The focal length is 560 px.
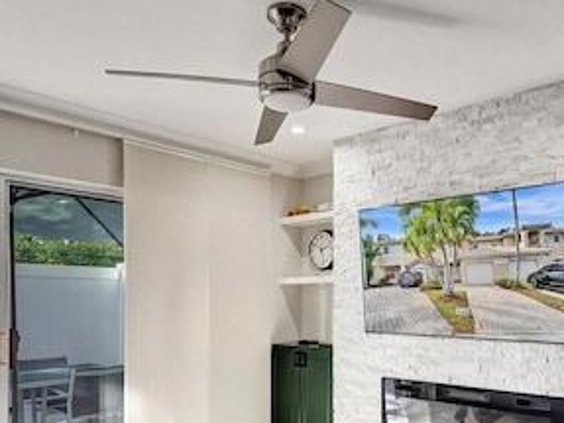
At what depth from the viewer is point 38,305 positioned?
3.88 metres

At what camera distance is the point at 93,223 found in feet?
13.7

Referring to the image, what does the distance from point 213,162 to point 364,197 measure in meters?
1.28

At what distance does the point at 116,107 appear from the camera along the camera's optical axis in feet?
12.8

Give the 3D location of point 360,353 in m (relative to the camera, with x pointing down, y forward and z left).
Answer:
(1.05, 3.99, -0.58)

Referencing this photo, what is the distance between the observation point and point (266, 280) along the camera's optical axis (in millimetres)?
4920

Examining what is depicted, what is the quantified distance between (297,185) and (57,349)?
2474mm

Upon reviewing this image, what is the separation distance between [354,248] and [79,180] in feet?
6.25

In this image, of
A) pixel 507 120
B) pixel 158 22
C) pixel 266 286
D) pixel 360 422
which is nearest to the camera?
pixel 158 22

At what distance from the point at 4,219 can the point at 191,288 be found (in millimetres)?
1281

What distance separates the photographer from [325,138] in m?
4.39

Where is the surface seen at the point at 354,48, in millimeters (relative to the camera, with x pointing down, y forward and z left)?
(-782, 2848, -375)

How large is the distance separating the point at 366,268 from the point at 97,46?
2.12 m

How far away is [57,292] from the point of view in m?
3.98

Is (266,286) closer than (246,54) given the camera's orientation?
No

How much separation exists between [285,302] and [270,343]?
1.38 feet

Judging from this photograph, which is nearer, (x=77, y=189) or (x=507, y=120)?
(x=507, y=120)

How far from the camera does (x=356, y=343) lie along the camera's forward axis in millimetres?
4034

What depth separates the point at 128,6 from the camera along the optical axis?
2609 mm

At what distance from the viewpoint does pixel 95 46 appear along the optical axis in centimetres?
301

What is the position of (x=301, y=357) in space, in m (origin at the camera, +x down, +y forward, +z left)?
(1.24, 4.68, -0.18)

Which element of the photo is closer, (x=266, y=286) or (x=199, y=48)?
(x=199, y=48)

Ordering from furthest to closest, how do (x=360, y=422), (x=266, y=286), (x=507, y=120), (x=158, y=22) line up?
(x=266, y=286) → (x=360, y=422) → (x=507, y=120) → (x=158, y=22)
